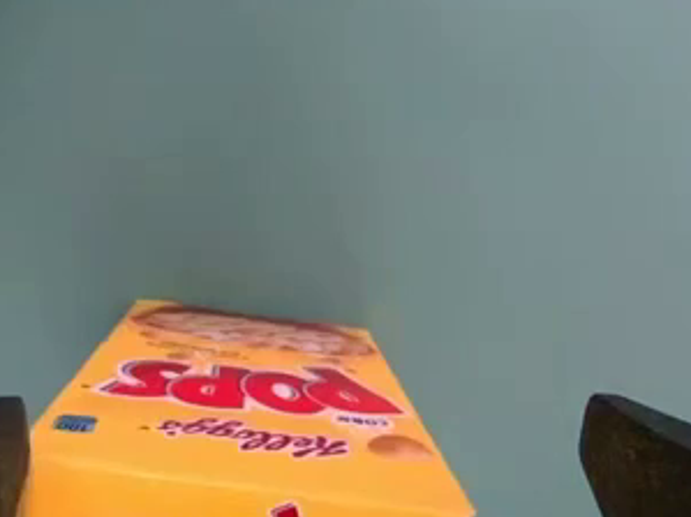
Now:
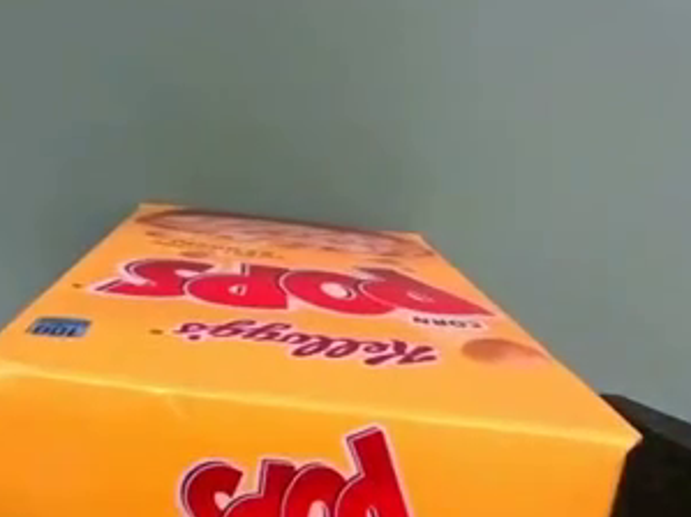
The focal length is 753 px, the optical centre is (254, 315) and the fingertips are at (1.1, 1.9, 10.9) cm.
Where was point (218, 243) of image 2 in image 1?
[197, 344]
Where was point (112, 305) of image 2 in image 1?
[112, 404]
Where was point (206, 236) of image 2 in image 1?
[188, 336]
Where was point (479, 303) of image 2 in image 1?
[395, 401]
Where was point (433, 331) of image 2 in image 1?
[350, 428]
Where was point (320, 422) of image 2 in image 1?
[255, 499]
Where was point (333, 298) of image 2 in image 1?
[280, 399]
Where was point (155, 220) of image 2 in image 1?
[148, 318]
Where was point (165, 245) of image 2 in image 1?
[155, 347]
